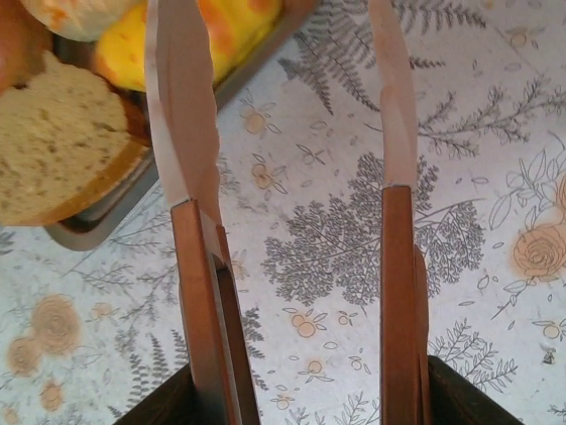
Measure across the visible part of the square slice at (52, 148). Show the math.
Real size ~ 9.2 cm
Opposite edges: (2, 94), (99, 199)
Size in the image = sqrt((99 - 2)**2 + (199 - 94)**2) = 143 px
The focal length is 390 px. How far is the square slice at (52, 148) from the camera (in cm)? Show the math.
Distance from the camera = focal length * real size / size in the image = 390 * 9.2 / 143 = 25.1 cm
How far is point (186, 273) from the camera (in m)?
0.088
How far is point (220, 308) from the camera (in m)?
0.093
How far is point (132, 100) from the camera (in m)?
0.255
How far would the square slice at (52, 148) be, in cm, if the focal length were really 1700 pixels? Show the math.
Distance from the camera = focal length * real size / size in the image = 1700 * 9.2 / 143 = 109.4 cm
